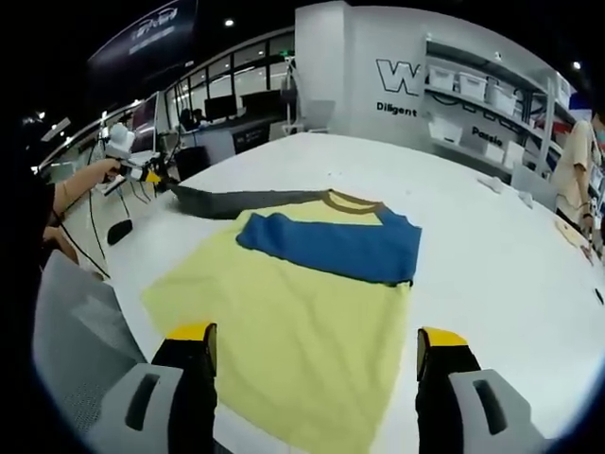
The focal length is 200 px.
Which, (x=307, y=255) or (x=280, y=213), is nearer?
(x=307, y=255)

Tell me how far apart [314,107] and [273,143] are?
157.2cm

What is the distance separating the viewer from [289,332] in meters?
0.21

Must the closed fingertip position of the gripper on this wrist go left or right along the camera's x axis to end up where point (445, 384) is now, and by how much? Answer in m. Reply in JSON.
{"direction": "right", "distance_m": 0.040}

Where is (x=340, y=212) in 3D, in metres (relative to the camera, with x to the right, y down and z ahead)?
(0.054, -0.049, 0.392)

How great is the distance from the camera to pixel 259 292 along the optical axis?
0.820 feet

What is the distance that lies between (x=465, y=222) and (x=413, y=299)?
290 mm

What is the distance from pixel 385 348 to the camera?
0.607 ft

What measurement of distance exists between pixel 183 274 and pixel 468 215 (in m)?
0.63

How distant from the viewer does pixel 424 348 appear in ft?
0.26

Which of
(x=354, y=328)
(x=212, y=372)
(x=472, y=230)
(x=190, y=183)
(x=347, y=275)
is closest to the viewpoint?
(x=212, y=372)

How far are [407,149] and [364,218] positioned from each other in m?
0.74

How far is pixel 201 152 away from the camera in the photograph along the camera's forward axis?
7.052 ft

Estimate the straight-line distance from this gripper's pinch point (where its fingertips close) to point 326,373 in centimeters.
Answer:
9.4

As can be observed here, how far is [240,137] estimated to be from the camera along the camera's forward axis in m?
1.97

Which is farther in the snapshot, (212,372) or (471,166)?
(471,166)

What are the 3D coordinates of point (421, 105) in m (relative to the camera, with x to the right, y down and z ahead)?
(1.029, -1.260, 1.400)

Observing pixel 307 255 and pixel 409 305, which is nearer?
pixel 409 305

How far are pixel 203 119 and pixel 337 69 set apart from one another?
1.91 m

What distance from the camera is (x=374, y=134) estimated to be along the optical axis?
233.0cm

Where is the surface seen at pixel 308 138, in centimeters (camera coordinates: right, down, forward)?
(-2.6, -52.1, 96.7)

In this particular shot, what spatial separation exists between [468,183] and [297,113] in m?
2.34

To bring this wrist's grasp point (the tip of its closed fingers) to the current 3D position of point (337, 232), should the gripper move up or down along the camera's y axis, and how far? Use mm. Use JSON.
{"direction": "up", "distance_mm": 63}

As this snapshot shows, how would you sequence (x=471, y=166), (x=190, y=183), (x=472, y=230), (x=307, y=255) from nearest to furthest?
(x=307, y=255) → (x=472, y=230) → (x=190, y=183) → (x=471, y=166)

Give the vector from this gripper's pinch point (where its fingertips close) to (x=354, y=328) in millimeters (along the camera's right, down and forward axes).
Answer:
(35, 50, 81)

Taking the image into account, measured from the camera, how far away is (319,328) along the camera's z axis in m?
0.21

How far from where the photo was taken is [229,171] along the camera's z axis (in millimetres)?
617
